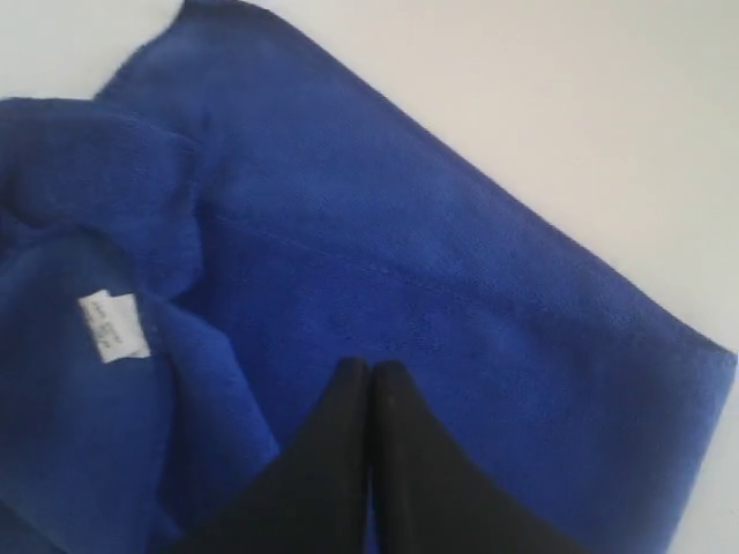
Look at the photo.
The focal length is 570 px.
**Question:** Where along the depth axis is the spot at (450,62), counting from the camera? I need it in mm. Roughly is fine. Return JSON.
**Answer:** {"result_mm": 246}

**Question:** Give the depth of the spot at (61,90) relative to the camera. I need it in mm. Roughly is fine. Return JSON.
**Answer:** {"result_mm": 252}

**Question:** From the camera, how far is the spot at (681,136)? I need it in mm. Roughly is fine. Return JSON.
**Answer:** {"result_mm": 232}

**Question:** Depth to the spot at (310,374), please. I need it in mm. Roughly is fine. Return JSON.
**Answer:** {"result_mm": 219}

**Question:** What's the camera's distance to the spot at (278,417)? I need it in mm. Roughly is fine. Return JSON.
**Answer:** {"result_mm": 216}

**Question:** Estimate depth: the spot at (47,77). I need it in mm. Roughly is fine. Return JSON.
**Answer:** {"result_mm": 254}

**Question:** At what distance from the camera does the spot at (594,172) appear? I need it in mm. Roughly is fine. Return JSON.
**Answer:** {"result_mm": 231}

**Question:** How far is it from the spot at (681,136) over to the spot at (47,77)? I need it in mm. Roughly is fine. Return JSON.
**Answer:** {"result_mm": 271}

